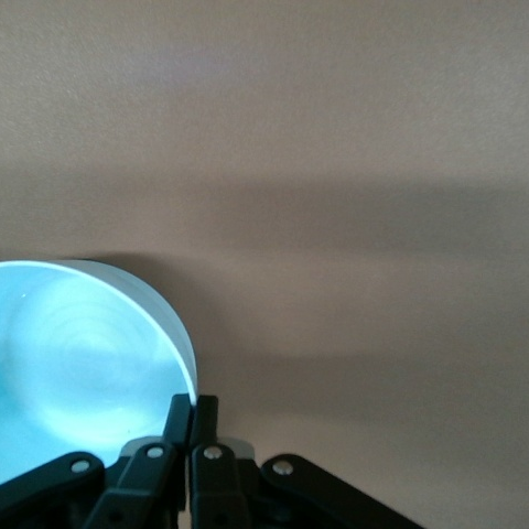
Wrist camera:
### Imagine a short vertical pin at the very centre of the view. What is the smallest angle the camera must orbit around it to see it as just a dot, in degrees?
15

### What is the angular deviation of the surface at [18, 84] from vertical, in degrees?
90

